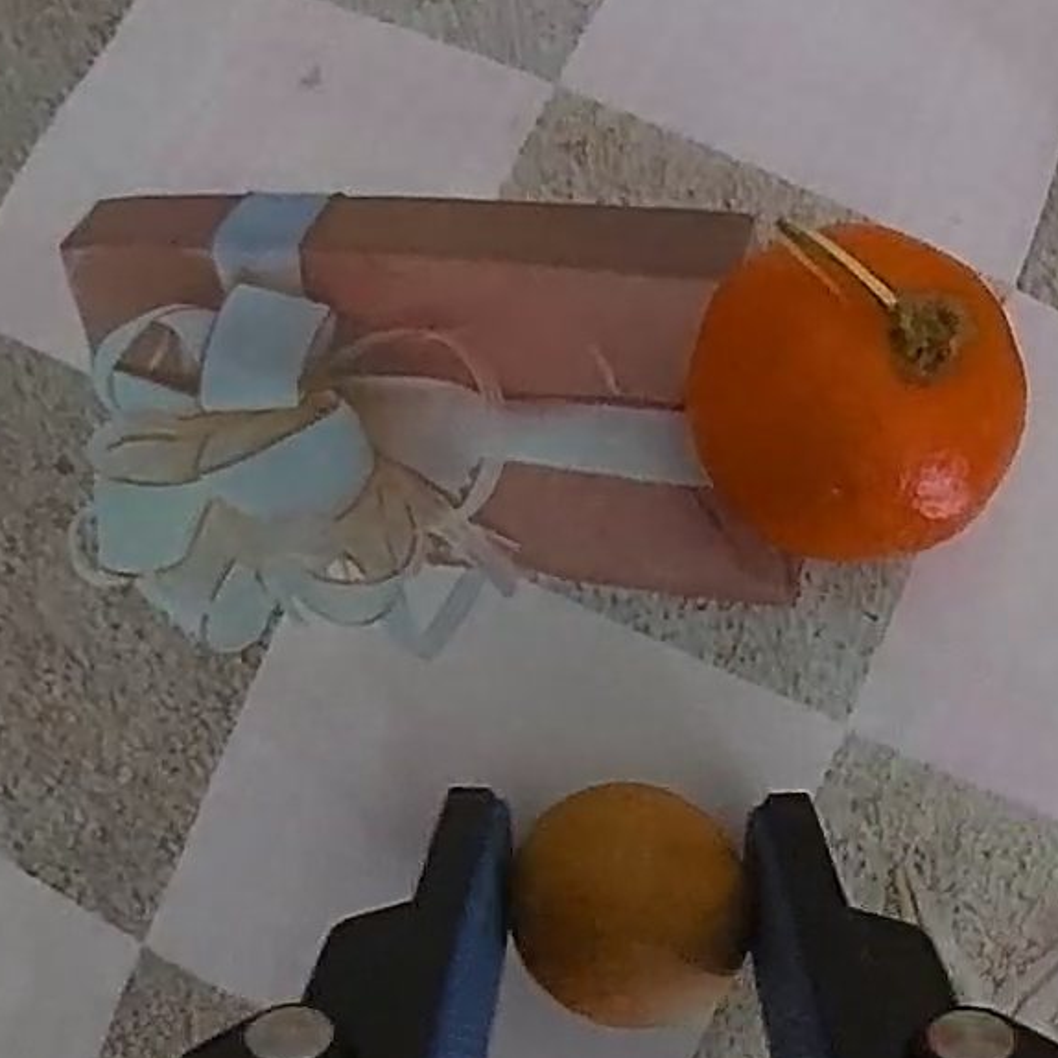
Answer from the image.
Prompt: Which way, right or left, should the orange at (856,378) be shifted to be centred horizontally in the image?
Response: left

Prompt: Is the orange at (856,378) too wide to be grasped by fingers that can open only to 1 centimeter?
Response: yes

